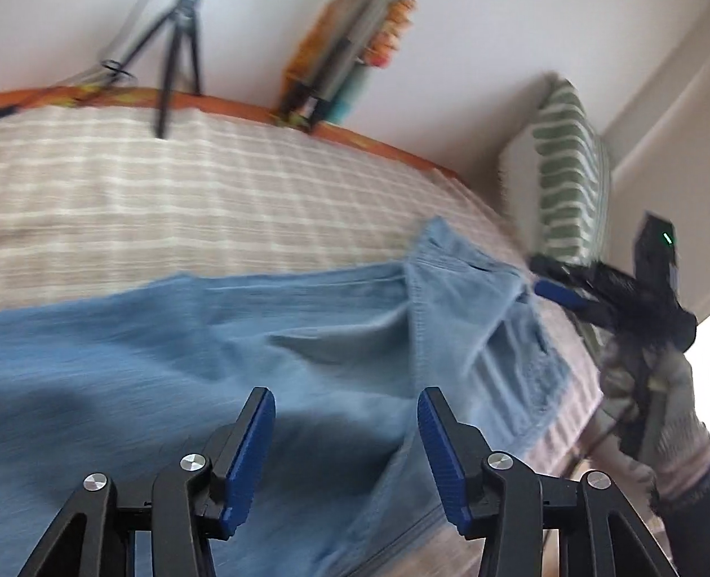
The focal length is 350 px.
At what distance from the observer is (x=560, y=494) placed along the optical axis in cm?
6.2

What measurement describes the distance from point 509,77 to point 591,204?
0.518m

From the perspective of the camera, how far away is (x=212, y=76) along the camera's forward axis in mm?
439

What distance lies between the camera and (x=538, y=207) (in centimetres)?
78.3

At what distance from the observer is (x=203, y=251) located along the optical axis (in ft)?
0.887

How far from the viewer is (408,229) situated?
0.487 metres

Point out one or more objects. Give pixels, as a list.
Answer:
- pants [138,382]

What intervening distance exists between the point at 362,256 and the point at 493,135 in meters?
0.699

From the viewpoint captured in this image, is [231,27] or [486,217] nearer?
[231,27]

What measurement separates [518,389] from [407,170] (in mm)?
469

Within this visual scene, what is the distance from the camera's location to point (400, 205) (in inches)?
20.86

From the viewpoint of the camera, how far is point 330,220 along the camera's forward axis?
396 millimetres

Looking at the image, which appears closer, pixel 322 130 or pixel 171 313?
pixel 171 313

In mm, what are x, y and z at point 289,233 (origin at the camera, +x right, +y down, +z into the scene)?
(-65, -56, 343)

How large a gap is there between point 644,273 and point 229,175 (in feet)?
1.441

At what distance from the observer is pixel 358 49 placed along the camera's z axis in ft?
1.394

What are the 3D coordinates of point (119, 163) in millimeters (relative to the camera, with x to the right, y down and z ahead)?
(-235, -129, 274)

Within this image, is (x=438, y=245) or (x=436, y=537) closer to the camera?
(x=436, y=537)
